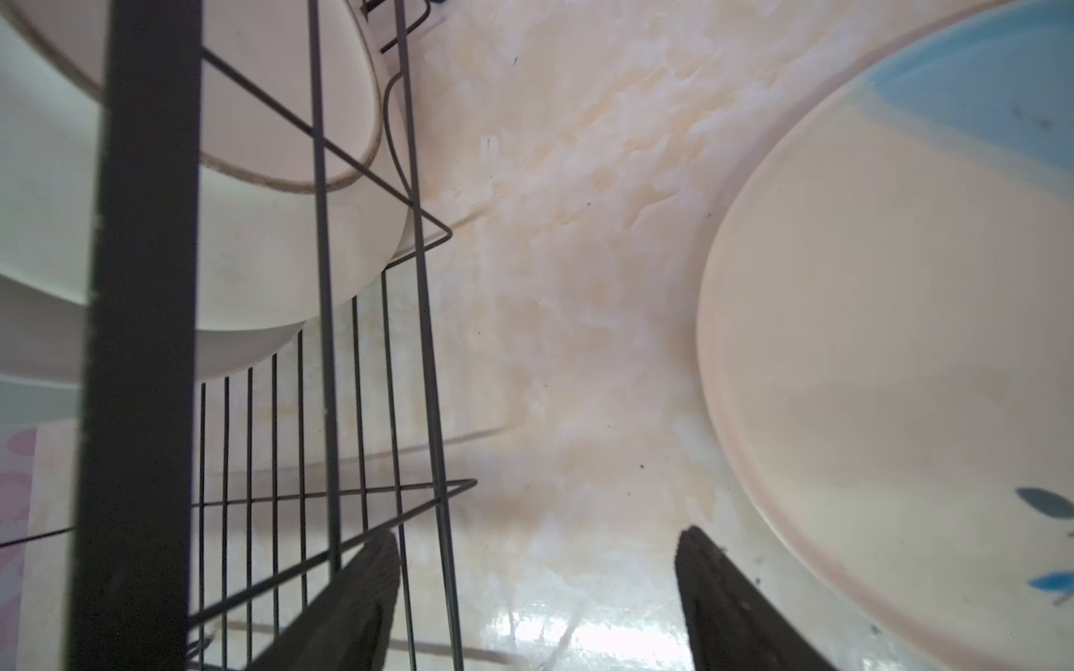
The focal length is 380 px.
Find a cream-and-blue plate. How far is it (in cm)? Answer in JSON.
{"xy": [871, 348], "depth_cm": 14.1}
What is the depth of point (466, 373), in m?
0.216
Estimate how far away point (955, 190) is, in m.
0.135
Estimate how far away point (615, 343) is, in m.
0.183
